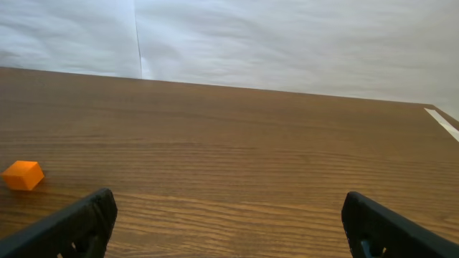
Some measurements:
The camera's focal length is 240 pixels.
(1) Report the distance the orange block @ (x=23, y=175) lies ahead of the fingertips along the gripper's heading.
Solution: 14.8 cm
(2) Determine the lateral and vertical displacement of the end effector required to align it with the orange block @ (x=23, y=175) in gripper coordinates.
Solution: left by 25.5 cm, down by 11.0 cm
